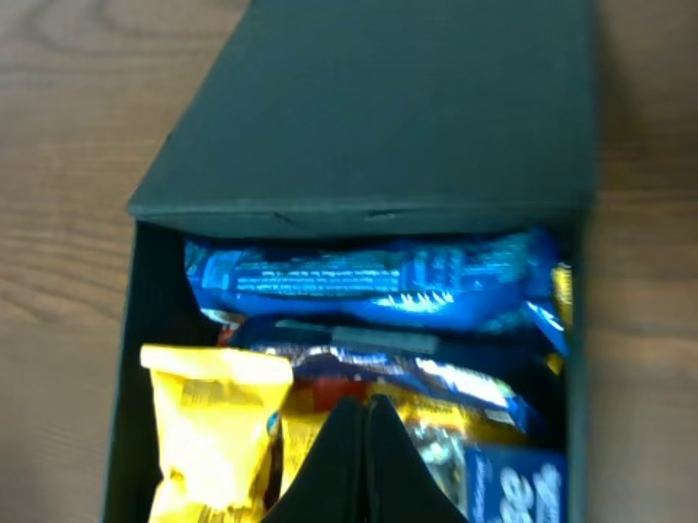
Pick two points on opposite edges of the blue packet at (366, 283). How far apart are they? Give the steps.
Physical size: about 16.9 cm
Edge pixels: (193, 288), (550, 279)
Apparent size = sqrt((550 - 193)^2 + (288 - 279)^2) = 357 px
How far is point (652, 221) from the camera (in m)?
0.213
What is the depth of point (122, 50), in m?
0.359
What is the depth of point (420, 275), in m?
0.189
